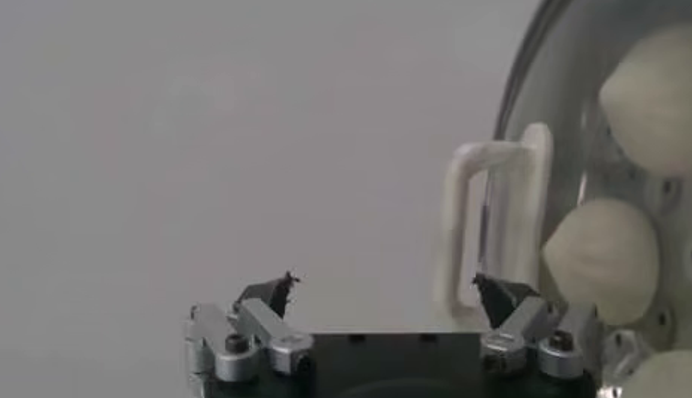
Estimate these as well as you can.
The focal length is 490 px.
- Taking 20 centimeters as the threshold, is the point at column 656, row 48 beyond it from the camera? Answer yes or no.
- yes
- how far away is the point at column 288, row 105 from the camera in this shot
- 56.7 centimeters or so.
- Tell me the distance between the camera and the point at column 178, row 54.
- Looks like 55.3 centimeters.
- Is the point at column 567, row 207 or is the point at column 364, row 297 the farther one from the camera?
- The point at column 364, row 297 sits farther back.
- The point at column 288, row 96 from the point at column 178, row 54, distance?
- Roughly 13.2 centimeters.
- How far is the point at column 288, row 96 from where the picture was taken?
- Estimated at 56.8 centimeters.
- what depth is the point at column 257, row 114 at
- I'd estimate 56.3 centimeters.
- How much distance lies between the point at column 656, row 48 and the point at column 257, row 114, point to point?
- Around 40.7 centimeters, point to point.
